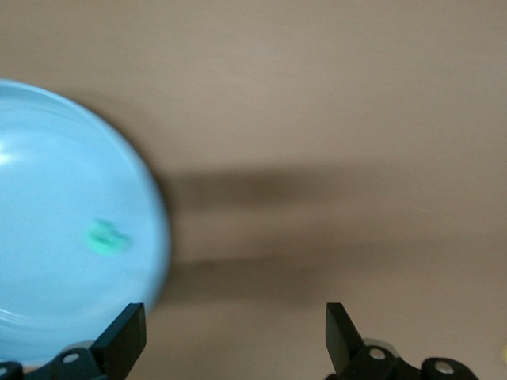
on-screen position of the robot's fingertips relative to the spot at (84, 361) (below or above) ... Above.
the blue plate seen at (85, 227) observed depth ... 22 cm.
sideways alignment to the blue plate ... 12 cm to the left.
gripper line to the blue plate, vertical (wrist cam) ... 3 cm up.
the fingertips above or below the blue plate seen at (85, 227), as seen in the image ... Below.
